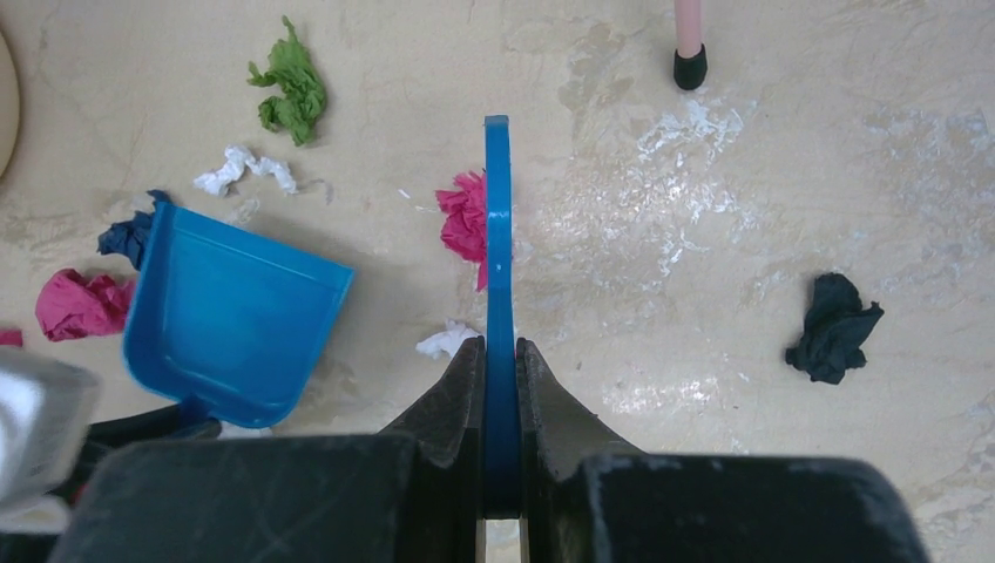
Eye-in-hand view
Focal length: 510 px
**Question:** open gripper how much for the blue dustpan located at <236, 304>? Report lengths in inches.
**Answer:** Maybe 4.6 in.

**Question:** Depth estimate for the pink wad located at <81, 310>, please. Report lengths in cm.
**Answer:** I'd estimate 33.5 cm.

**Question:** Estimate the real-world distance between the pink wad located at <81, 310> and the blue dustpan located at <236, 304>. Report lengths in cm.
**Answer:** I'd say 11.1 cm.

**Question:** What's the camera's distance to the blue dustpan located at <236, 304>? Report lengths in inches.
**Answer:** Depth: 12.7 in.

